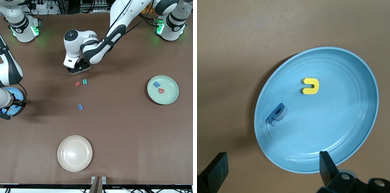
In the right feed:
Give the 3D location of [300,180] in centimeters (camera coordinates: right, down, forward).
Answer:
(1.2, 15.3, 28.3)

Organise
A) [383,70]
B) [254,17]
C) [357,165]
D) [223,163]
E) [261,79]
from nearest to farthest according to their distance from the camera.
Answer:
[223,163] → [254,17] → [261,79] → [383,70] → [357,165]

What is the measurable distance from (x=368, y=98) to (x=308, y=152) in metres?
0.131

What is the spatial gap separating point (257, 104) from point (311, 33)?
12.1 centimetres

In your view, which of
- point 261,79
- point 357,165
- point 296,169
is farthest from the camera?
point 357,165

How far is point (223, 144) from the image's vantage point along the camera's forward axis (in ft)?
0.723

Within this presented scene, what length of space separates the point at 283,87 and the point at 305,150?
11.6 cm

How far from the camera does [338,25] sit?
224mm

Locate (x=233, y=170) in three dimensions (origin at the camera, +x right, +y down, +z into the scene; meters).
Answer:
(-0.095, 0.116, 0.237)

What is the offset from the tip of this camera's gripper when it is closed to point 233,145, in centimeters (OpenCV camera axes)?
(-6.9, 1.3, 6.3)

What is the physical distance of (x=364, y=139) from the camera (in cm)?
26.5

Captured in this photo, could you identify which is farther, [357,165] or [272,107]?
[357,165]

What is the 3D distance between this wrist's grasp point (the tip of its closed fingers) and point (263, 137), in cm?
6.0

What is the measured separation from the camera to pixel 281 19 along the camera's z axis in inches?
7.83

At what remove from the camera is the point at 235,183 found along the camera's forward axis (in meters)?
0.245

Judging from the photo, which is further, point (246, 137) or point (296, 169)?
point (296, 169)

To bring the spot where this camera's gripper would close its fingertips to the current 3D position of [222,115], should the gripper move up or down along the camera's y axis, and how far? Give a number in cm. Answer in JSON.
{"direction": "up", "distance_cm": 3.4}

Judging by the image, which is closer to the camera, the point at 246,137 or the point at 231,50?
the point at 231,50

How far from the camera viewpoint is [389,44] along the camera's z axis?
10.18 inches

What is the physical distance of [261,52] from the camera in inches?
7.95

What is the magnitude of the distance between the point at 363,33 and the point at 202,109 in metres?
0.256

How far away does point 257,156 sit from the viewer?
0.796 feet

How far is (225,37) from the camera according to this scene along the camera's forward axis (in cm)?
18.4

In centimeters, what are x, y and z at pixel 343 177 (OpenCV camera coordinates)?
(3.3, 5.4, 10.5)

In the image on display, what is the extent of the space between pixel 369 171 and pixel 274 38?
0.324 meters

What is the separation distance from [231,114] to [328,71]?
152 millimetres

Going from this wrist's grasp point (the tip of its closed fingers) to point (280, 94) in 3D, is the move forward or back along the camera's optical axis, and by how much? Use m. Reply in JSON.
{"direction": "forward", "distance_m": 0.058}
